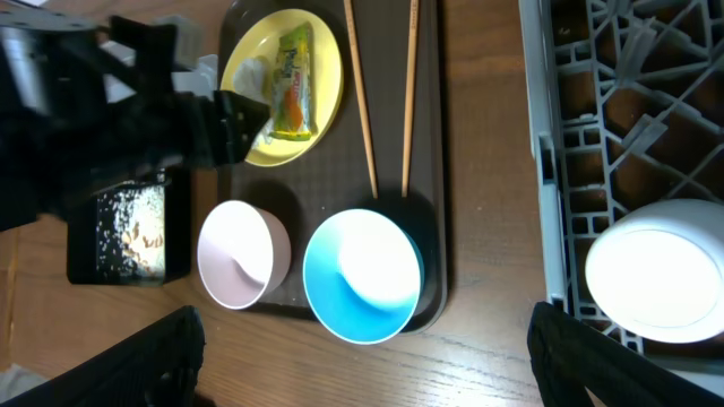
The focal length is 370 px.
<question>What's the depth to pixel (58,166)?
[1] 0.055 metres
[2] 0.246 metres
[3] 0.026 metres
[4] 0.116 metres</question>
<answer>[2] 0.246 metres</answer>
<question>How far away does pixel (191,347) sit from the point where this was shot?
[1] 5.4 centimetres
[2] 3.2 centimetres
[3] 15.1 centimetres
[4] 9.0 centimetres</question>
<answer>[4] 9.0 centimetres</answer>
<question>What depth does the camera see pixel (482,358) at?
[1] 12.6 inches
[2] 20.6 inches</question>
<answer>[1] 12.6 inches</answer>
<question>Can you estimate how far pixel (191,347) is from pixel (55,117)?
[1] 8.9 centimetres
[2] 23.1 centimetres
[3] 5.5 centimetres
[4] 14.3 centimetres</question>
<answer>[2] 23.1 centimetres</answer>
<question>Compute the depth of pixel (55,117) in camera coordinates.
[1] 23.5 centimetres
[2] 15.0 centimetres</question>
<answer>[1] 23.5 centimetres</answer>
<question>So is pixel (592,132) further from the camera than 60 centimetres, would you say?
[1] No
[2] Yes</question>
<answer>[1] No</answer>
